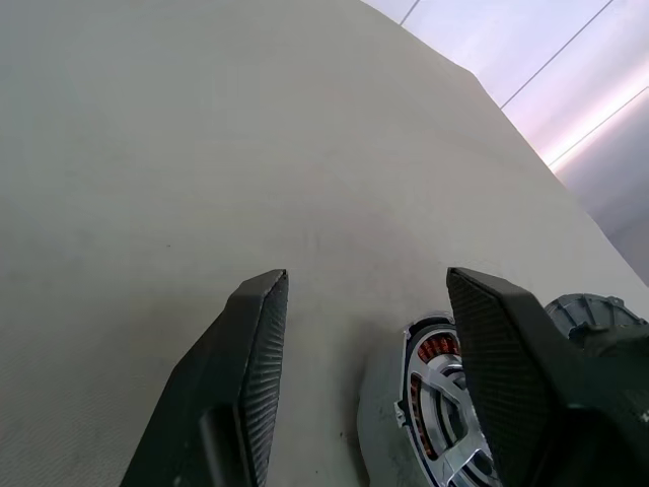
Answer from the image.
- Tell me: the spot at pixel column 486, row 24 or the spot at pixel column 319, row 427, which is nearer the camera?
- the spot at pixel column 319, row 427
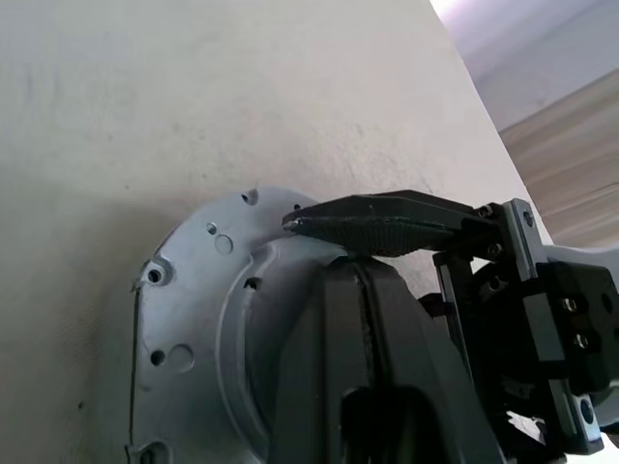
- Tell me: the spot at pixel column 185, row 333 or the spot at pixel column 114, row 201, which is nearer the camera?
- the spot at pixel column 185, row 333
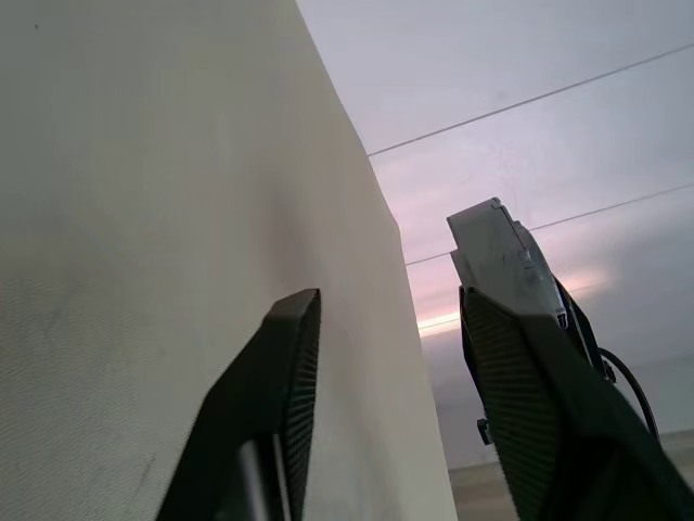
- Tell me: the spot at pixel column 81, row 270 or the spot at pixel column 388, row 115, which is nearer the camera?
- the spot at pixel column 81, row 270
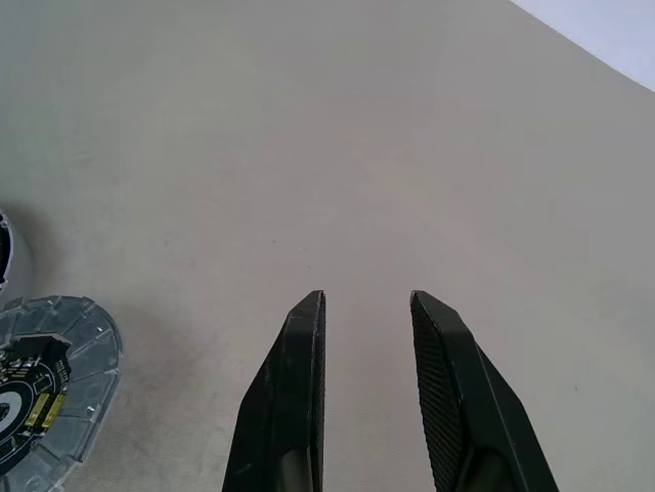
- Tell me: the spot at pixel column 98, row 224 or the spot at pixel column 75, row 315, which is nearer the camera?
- the spot at pixel column 75, row 315
